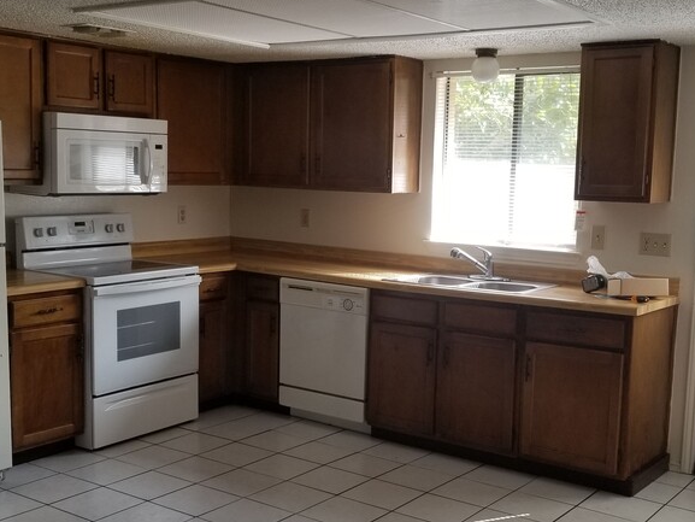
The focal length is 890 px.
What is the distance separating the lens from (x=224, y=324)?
532cm

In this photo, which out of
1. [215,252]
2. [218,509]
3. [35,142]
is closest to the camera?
[218,509]

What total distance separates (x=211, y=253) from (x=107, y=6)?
246 cm

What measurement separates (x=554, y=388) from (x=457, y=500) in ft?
2.33

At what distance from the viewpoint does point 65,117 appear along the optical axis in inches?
178

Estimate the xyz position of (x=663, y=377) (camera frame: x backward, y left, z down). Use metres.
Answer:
(-4.33, -1.55, 0.57)

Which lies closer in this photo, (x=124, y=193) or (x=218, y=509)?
(x=218, y=509)

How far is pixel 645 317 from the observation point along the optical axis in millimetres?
4020

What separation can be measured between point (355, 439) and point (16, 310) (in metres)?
1.87

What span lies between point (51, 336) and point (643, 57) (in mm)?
3103

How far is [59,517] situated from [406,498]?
148 cm

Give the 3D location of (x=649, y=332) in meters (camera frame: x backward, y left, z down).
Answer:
(-4.10, -1.41, 0.33)

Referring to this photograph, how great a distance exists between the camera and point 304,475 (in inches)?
166

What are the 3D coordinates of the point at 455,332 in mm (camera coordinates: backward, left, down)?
(-4457, -547, 358)

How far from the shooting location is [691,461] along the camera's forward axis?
14.3ft

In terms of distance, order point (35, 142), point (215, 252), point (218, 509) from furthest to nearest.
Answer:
point (215, 252), point (35, 142), point (218, 509)

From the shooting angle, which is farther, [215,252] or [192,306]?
[215,252]

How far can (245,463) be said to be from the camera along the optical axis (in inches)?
172

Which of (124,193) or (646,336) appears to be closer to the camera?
(646,336)

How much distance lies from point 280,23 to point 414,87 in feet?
4.55

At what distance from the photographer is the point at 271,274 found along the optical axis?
5131 millimetres

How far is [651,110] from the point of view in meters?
4.13

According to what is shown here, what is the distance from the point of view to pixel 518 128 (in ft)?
16.0
